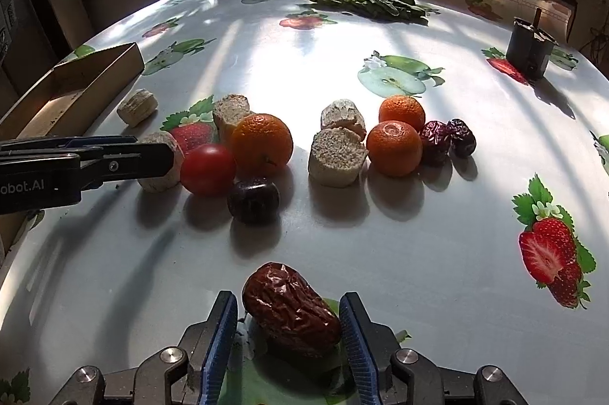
Is the wrinkled dark red date at column 286, row 307's width bigger than 1 centimetre?
1. Yes 2. No
1
How far off is the red tomato from whoever took this picture?
1. 7 centimetres 2. 4 centimetres 3. 16 centimetres
3
depth of the orange fruit at column 262, row 142
1. 15 centimetres 2. 8 centimetres
1
the depth at the wrinkled dark red date at column 286, row 307?
1. 11 centimetres 2. 19 centimetres 3. 6 centimetres
1
